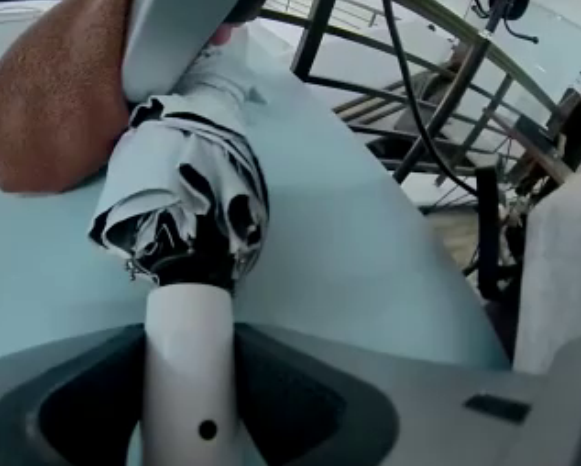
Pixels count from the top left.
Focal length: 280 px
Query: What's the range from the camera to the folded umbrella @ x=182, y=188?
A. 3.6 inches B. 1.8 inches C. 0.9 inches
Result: A
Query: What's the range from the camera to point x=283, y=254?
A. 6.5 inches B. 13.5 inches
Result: A
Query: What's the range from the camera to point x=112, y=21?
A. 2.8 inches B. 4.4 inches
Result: A
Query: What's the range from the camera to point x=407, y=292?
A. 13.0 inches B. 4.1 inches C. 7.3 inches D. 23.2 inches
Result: C
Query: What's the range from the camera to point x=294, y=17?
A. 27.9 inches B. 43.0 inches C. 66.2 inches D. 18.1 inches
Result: A
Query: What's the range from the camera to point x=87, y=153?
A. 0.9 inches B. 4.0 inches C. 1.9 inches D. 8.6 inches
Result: B
